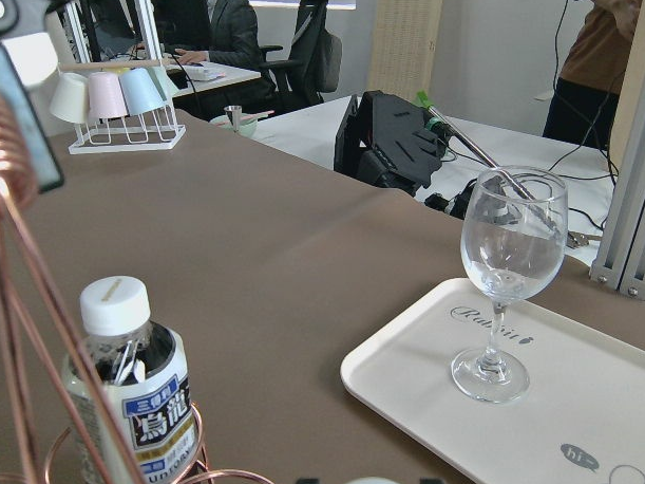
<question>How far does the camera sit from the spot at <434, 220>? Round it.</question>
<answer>Somewhere near 0.72 meters.</answer>
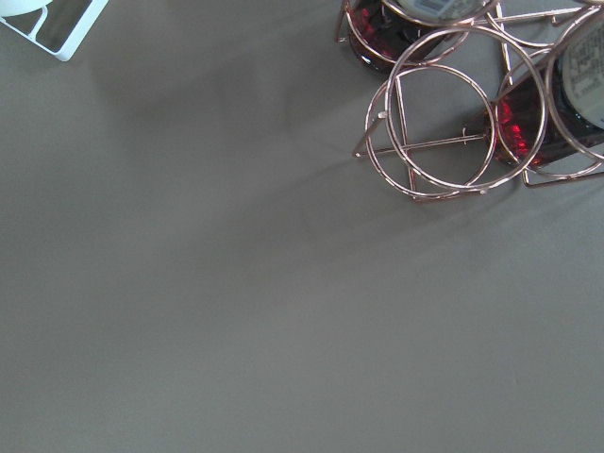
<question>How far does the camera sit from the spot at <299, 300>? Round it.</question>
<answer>Somewhere near 0.34 meters.</answer>
